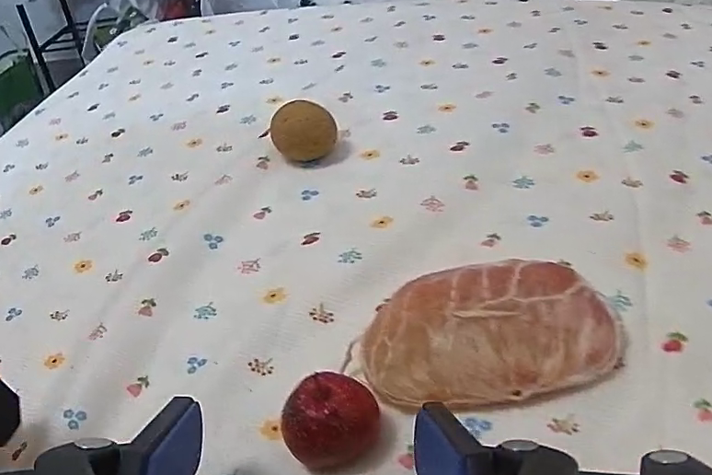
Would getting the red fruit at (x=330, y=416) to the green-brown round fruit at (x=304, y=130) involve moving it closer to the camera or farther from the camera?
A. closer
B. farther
B
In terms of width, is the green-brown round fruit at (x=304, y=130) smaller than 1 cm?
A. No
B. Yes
A
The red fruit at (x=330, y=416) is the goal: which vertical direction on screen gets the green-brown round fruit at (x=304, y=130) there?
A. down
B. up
A
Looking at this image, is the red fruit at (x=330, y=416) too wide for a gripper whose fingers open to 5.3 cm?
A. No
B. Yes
A
